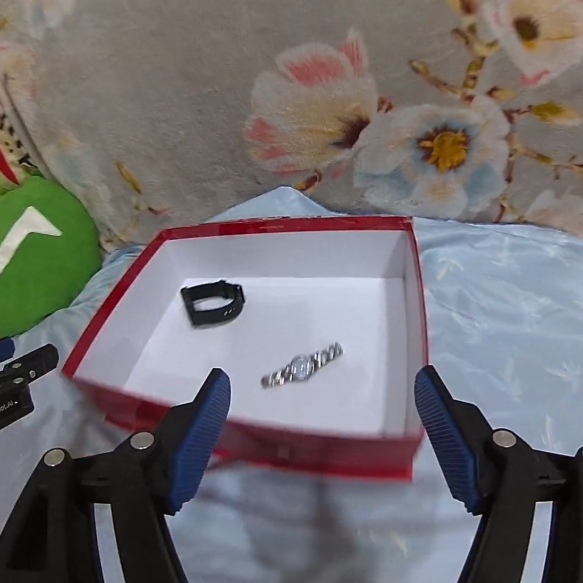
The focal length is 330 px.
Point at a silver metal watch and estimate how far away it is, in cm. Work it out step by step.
Position in the image: (302, 370)
Opposite edges: (261, 382), (342, 353)
Size in pixels = √((342 - 261)² + (382 - 353)²) = 86 px
True size ≈ 8.8 cm
Distance = focal length · true size / size in pixels = 330 · 8.8 / 86 = 33.8 cm
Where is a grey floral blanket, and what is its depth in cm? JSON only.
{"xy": [374, 93], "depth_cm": 33.1}
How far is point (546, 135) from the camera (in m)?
0.321
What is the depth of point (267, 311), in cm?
39.4
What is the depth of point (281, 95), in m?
0.344
